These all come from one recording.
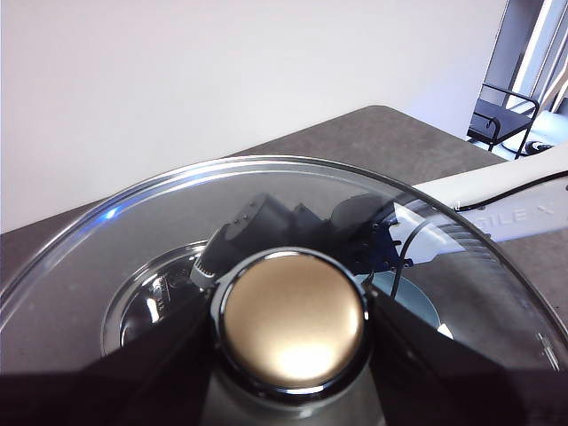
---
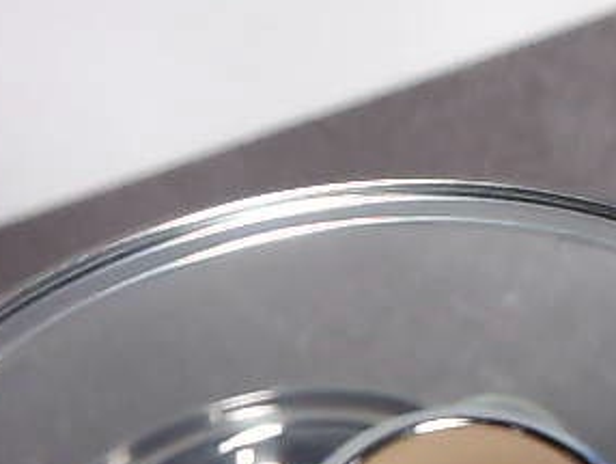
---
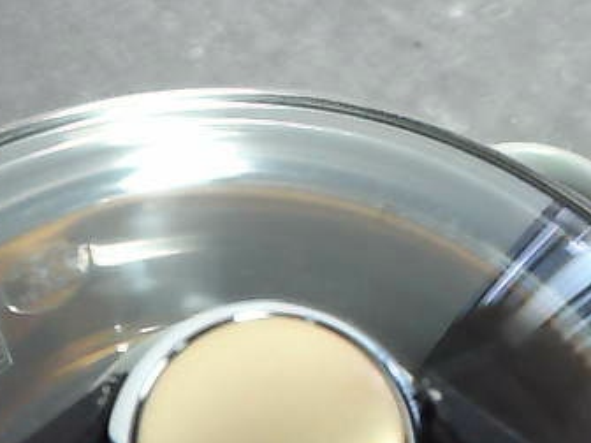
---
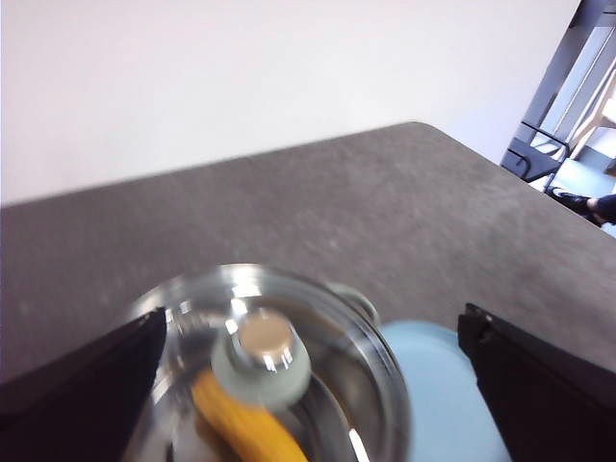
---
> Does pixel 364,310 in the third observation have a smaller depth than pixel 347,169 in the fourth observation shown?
Yes.
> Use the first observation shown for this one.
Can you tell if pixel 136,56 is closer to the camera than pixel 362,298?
No.
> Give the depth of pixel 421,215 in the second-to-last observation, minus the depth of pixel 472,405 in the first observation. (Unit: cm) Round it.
12
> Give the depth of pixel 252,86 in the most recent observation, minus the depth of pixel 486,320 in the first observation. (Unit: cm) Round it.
62
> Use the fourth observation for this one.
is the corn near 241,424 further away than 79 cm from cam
No.
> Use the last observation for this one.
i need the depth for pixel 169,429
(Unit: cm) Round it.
39
